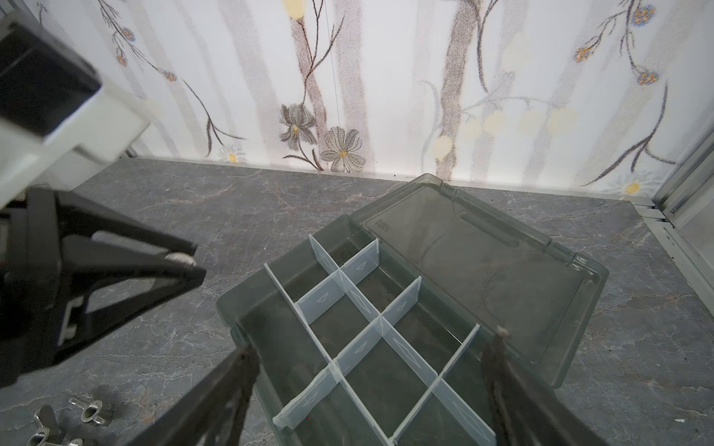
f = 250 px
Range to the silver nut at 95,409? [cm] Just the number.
26.8
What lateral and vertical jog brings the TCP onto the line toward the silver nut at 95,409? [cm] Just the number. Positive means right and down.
(-28.6, +20.3)
